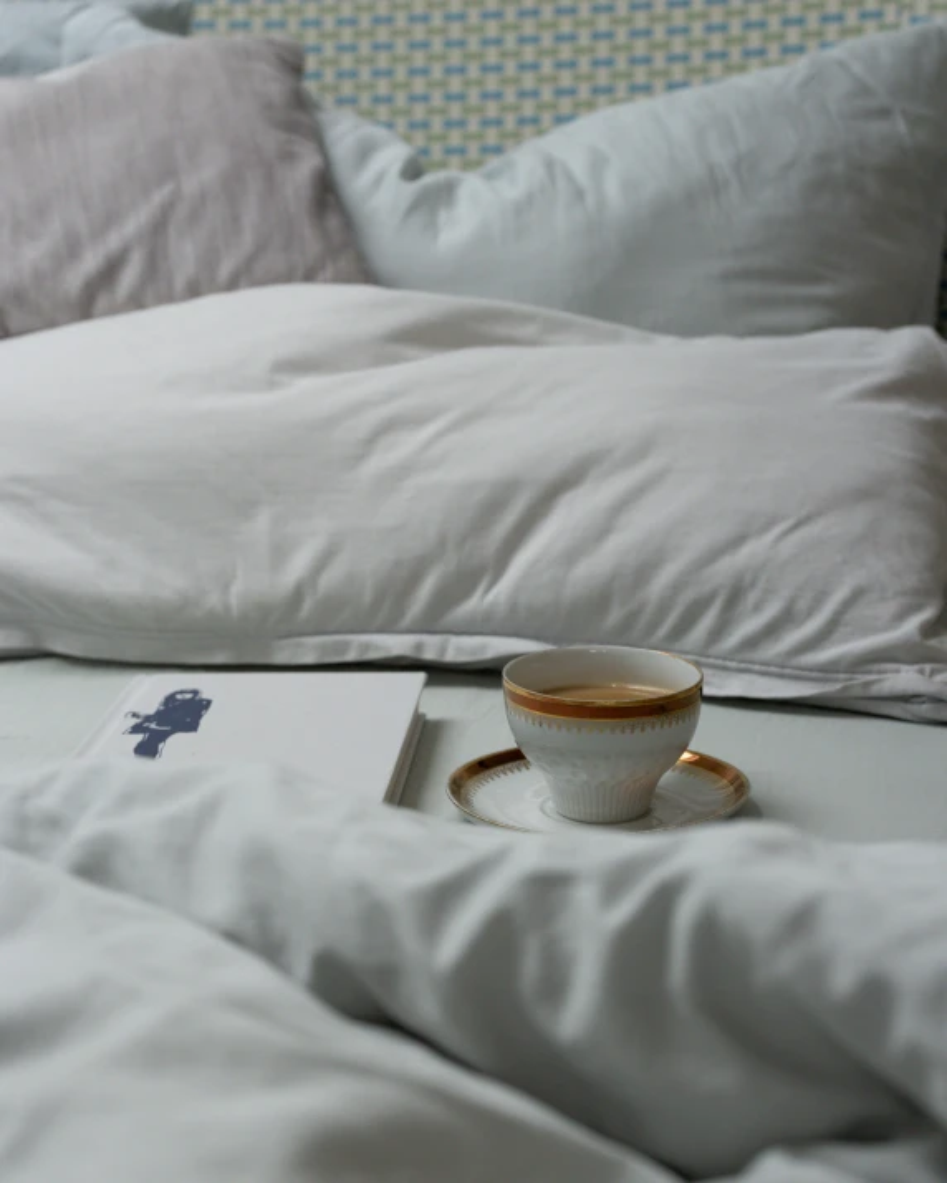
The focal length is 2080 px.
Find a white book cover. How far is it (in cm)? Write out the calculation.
Location: (272, 725)
Edges: (106, 718), (418, 728)
Size in pixels = sqrt((418 - 106)**2 + (728 - 718)**2) = 312 px
True size ~ 16.1 cm
Distance = focal length * true size / size in pixels = 2080 * 16.1 / 312 = 107.3 cm
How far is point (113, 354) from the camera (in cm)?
125.4
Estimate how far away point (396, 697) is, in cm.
110.4
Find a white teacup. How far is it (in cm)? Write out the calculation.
Location: (603, 723)
Edges: (507, 717), (694, 730)
Size in pixels = sqrt((694 - 507)**2 + (730 - 717)**2) = 187 px
True size ~ 8.6 cm
Distance = focal length * true size / size in pixels = 2080 * 8.6 / 187 = 95.7 cm
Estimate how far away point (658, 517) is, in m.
1.132
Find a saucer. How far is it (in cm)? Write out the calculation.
Location: (537, 811)
Edges: (447, 795), (749, 795)
Size in pixels = 749 - 447 = 302 px
True size ~ 14.4 cm
Distance = focal length * true size / size in pixels = 2080 * 14.4 / 302 = 99.2 cm
